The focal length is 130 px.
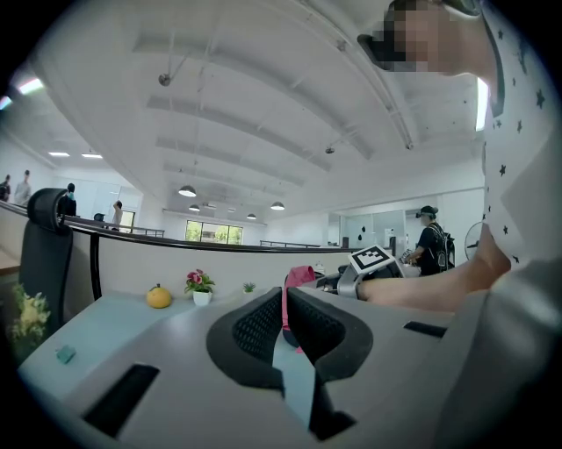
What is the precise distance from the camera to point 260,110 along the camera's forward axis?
233.0cm

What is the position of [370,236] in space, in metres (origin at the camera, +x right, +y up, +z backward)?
(3.452, -0.508, -4.598)

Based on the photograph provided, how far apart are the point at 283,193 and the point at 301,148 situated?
273.0 cm

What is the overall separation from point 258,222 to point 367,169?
5121 mm

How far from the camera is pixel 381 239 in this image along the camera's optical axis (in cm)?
418.3

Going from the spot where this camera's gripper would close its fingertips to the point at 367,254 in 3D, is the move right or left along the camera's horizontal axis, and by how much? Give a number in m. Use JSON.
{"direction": "right", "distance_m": 0.140}

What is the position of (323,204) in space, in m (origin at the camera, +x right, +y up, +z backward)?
(1.503, 0.670, -4.595)

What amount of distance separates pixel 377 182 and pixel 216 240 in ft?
20.750

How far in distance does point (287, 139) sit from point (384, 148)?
8.653 ft

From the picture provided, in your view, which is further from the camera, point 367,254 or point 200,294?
point 200,294

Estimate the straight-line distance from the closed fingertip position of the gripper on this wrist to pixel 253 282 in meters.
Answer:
0.636

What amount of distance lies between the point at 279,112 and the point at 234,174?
121.48 inches

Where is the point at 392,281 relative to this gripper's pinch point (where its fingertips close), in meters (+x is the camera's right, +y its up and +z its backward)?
(0.148, -0.028, -0.036)

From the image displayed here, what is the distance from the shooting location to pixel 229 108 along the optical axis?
2.249 meters

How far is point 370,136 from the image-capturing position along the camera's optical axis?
2.507m

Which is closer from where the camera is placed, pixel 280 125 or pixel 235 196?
pixel 280 125

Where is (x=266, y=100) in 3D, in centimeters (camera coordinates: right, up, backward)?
(-30.3, 247.3, -207.6)

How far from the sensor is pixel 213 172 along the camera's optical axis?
459.3 centimetres

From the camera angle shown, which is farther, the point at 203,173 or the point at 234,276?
the point at 203,173

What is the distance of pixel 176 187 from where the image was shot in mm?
5080

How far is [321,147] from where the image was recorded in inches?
132.69

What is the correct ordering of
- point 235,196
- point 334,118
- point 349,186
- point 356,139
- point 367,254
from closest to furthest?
point 367,254
point 334,118
point 356,139
point 349,186
point 235,196

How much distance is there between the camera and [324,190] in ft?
15.217

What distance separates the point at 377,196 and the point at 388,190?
1.129ft

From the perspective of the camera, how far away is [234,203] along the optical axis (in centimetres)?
608.4

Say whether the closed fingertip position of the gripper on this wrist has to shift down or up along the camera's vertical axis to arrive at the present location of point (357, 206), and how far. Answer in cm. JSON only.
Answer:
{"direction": "up", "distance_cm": 55.4}

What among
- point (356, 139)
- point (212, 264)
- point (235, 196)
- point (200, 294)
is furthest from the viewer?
point (235, 196)
